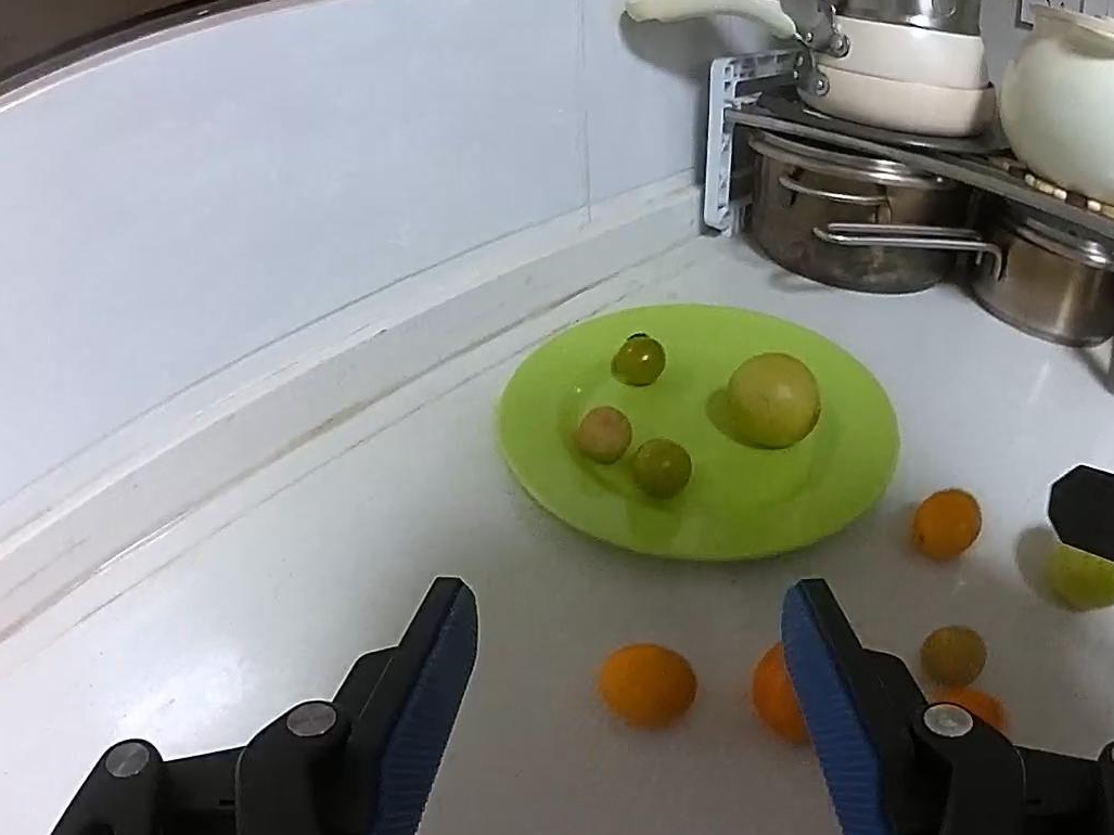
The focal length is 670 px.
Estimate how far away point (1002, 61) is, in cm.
50.2
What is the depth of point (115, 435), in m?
0.28
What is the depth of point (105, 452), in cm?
28.2
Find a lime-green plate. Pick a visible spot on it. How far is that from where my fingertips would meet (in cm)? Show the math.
Where the fingertips would meet: pixel (628, 594), depth ≈ 13.1 cm
Lime-green plate: pixel (747, 505), depth ≈ 32.5 cm
Ahead = object depth - fingertip depth = 32.5 - 13.1 = 19.4 cm
Right of the fingertips ≈ 5.9 cm
Down from the fingertips ≈ 0.7 cm
Straight-line distance = √(ahead² + right² + down²) = √(19.4² + 5.9² + 0.7²) = 20.3 cm
